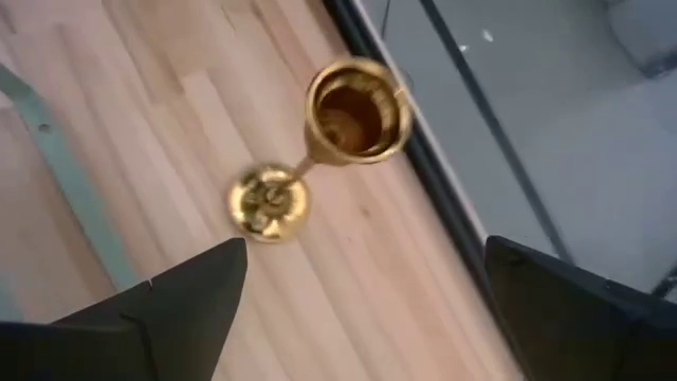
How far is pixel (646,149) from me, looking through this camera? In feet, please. 5.9 feet
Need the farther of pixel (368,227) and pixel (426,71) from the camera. Pixel (426,71)
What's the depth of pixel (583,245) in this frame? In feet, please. 5.0 feet
